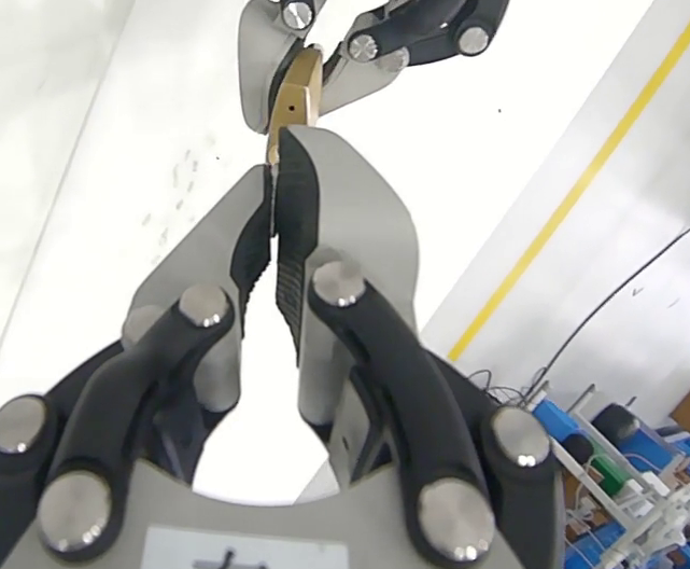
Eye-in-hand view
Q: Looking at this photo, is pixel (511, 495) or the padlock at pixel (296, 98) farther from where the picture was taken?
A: The padlock at pixel (296, 98)
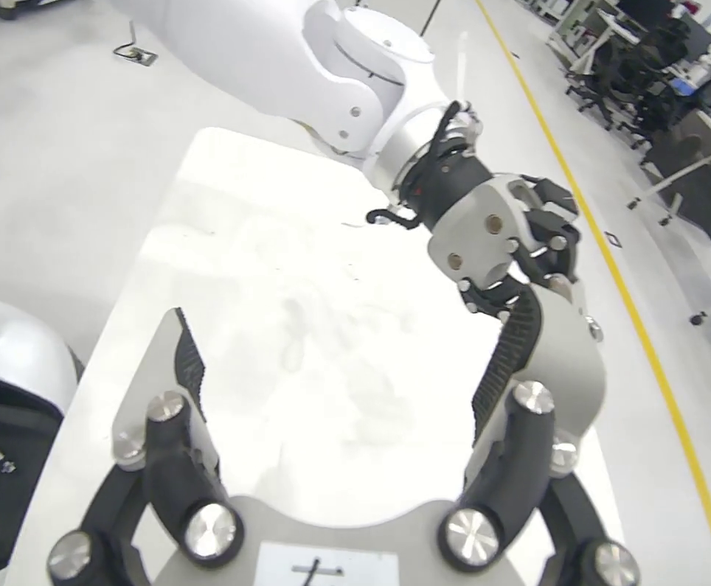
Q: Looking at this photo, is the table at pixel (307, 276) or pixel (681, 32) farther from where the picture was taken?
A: Pixel (681, 32)
